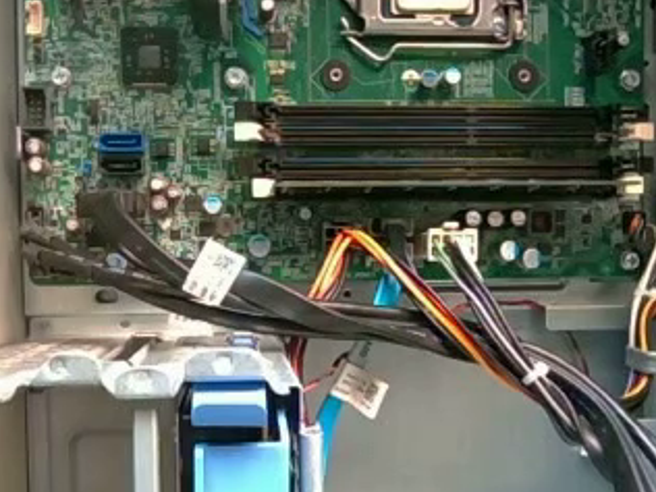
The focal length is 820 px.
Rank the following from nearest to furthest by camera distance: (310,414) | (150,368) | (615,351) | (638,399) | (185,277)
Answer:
(150,368), (185,277), (310,414), (638,399), (615,351)

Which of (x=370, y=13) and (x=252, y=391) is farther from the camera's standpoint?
(x=370, y=13)

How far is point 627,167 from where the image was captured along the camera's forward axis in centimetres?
31.8

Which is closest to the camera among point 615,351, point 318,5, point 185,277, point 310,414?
point 185,277

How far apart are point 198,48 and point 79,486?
0.18m

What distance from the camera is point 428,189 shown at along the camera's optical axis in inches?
12.38

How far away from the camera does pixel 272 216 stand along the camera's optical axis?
1.043ft

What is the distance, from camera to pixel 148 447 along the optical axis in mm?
177

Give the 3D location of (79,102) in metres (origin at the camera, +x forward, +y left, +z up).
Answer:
(0.310, 0.094, 0.054)

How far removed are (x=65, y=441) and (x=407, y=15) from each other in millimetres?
215

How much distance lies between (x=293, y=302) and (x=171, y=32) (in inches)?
5.01

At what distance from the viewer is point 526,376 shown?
271 mm

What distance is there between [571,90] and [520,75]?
0.88 inches

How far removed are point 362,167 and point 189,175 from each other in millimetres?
66

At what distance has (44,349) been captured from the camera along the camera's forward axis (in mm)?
267

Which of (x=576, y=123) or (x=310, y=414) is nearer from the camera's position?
(x=310, y=414)

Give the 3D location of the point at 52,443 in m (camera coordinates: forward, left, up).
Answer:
(0.320, 0.110, -0.079)

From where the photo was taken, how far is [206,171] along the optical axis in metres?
0.32

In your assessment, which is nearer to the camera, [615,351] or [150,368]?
[150,368]

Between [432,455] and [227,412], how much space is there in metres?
0.19

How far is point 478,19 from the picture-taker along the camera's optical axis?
325 mm

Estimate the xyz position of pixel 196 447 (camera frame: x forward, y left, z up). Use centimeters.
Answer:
(17.6, 2.9, -4.4)

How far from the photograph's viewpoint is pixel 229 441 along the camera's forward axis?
180 millimetres
